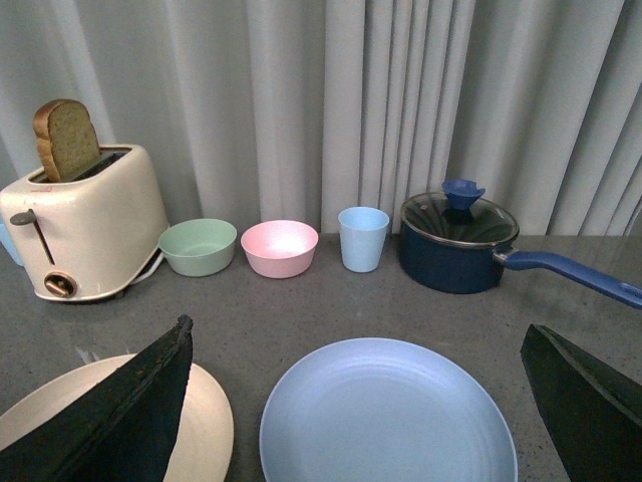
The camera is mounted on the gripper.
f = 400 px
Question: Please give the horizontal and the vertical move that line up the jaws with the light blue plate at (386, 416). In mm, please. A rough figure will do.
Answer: right by 56 millimeters; down by 273 millimeters

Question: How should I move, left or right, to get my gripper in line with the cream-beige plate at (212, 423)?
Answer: left

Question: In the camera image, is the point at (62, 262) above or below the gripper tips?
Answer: above

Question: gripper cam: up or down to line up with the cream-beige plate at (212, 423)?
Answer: down

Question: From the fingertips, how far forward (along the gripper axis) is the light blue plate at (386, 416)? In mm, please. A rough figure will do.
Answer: 181 millimeters

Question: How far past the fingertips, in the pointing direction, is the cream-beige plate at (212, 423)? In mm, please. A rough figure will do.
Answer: 159 millimeters

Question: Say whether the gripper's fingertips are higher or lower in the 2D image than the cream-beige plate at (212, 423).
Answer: higher

